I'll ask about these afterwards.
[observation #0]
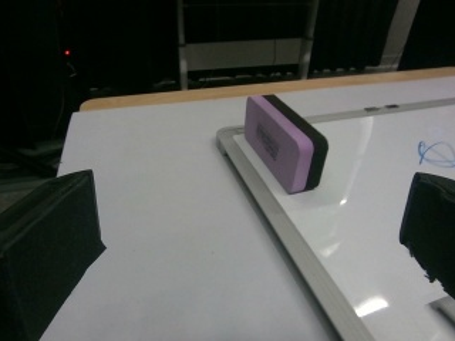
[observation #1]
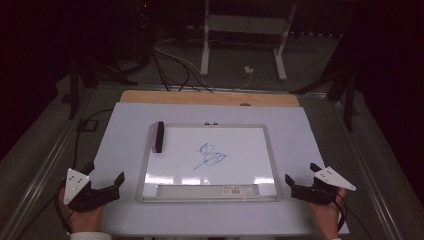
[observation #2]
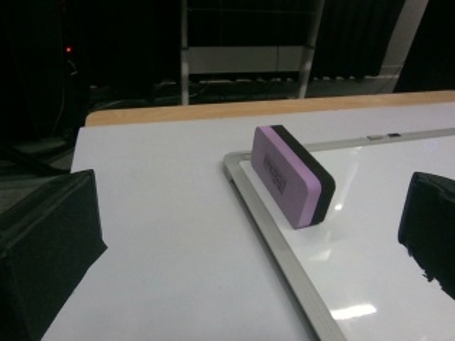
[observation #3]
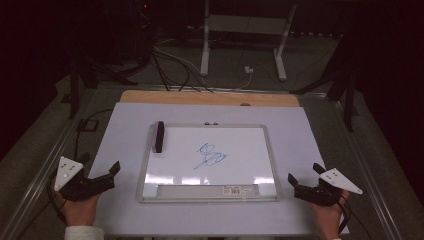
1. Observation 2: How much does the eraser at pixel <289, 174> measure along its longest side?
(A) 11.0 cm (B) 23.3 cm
A
